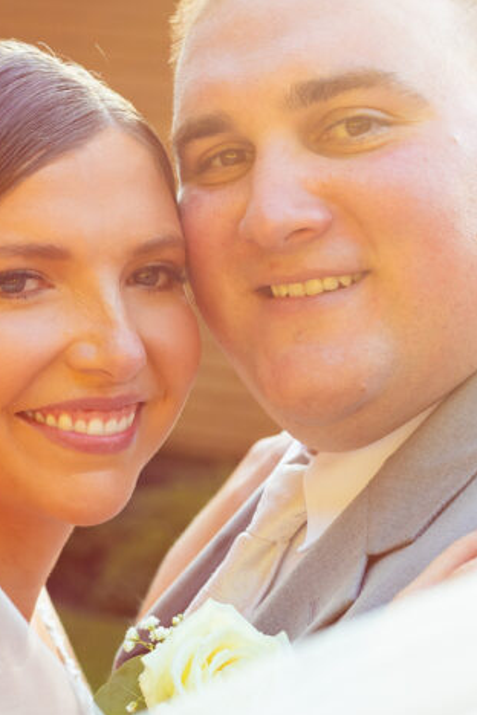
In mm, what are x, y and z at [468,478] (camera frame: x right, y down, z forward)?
(341, 180, 2342)

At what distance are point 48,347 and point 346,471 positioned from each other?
541mm

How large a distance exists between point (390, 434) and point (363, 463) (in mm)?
75

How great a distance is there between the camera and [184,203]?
2.77m

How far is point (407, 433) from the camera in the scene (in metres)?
2.56

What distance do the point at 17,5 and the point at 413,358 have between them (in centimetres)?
815

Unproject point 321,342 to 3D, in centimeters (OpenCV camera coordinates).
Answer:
(13, -2, 251)

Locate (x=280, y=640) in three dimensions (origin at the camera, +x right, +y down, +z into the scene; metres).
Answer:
(0.06, 0.39, 2.20)

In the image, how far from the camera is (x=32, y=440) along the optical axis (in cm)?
257

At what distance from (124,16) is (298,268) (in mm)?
7820

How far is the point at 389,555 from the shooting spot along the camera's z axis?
7.86 feet

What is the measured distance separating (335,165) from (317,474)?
54 cm

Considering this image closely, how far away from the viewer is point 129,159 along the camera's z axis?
2686mm

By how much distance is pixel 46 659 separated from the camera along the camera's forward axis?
2564 mm

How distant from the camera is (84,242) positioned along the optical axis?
256cm

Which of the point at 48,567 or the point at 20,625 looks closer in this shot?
the point at 20,625

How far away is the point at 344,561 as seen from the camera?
8.11 ft

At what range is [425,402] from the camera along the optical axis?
2.51m

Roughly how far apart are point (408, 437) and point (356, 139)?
48 centimetres
